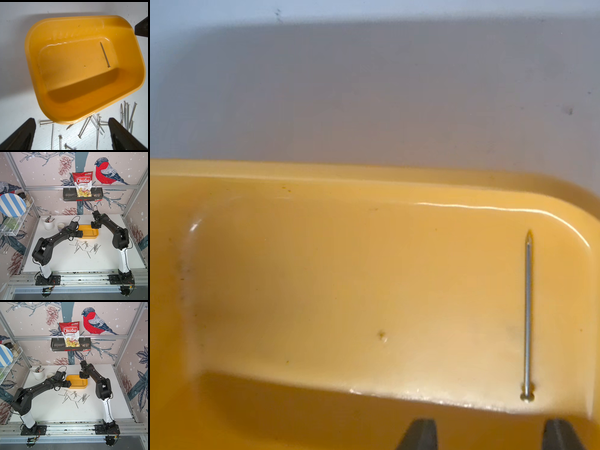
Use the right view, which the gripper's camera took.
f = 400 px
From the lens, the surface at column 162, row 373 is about 241mm away.
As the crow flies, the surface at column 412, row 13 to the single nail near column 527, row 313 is 141mm.
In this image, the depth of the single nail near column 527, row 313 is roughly 180mm.
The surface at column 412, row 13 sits 187mm from the camera.
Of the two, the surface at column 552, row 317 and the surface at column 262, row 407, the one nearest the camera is the surface at column 552, row 317.
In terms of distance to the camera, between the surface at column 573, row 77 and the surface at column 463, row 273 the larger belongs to the surface at column 463, row 273.
